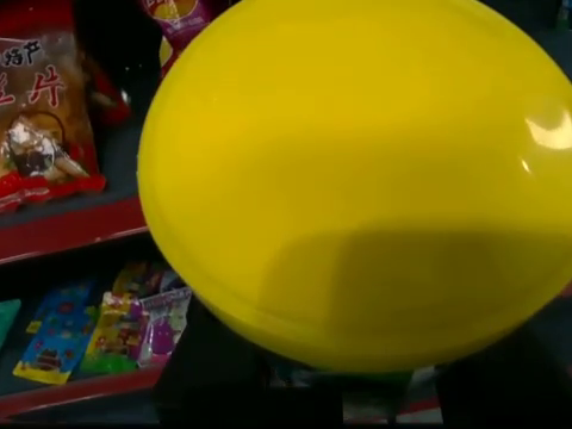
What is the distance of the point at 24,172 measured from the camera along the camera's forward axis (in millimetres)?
454

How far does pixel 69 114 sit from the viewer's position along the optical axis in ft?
1.545

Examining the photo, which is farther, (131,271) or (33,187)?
(131,271)

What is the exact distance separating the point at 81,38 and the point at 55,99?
13.5cm

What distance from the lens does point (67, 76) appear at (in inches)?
18.96

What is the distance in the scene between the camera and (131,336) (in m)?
0.768

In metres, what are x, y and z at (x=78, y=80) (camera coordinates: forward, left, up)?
(0.498, 0.254, 0.165)

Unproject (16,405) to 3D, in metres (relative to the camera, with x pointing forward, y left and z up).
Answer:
(0.800, 0.532, -0.379)

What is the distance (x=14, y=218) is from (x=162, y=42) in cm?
28.4

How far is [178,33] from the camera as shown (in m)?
0.505

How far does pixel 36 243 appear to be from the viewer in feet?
1.502

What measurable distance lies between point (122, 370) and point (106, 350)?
0.052 meters

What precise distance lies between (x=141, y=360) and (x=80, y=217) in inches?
15.93

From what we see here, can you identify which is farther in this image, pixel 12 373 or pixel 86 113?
pixel 12 373

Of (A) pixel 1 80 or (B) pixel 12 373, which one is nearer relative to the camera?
(A) pixel 1 80

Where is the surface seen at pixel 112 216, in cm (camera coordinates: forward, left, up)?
(43.7, 18.8, -0.3)

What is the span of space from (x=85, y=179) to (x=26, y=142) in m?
0.076

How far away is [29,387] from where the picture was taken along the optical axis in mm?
795

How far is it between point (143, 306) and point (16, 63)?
0.482m

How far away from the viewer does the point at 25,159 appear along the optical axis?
1.487 ft

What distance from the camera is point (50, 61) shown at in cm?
47.7
